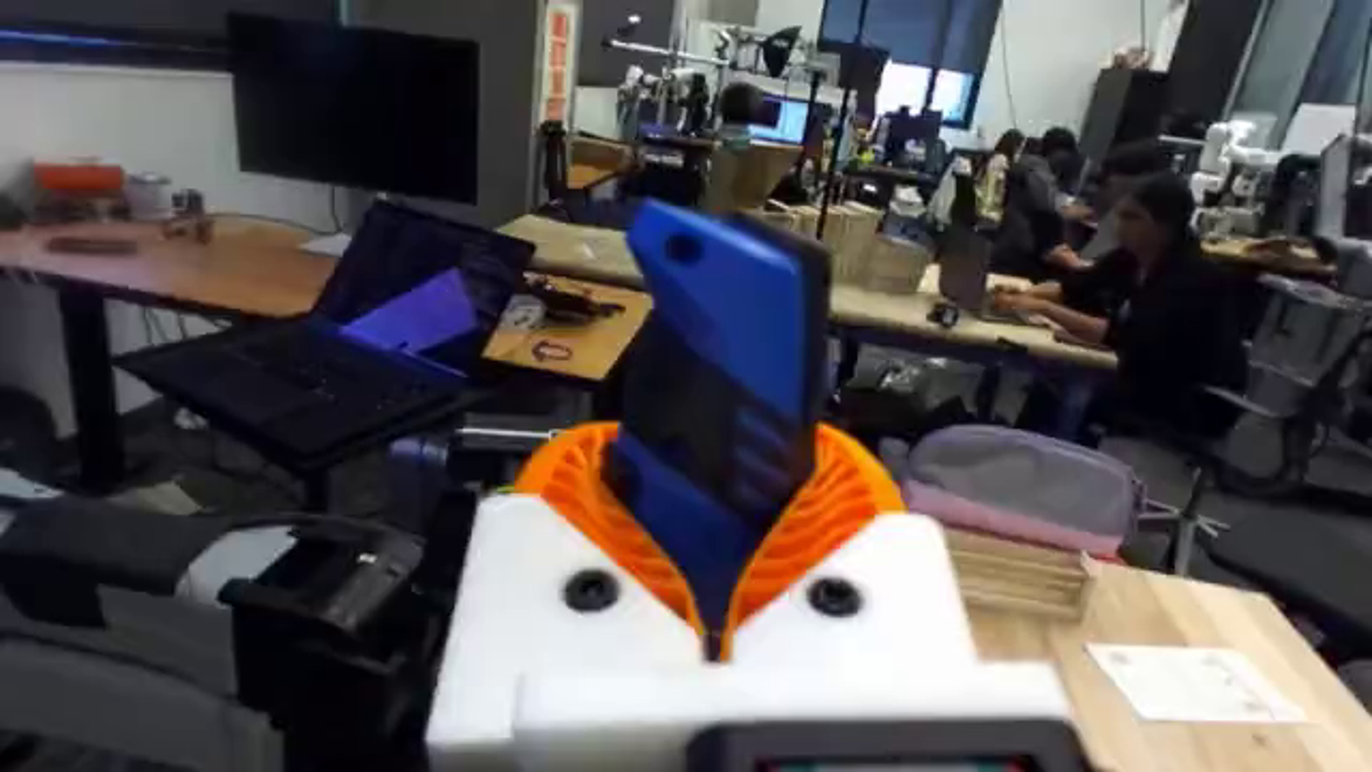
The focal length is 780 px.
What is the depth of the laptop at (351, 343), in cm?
90.5
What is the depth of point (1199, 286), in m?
2.119
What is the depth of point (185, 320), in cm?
209.0
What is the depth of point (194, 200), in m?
1.825
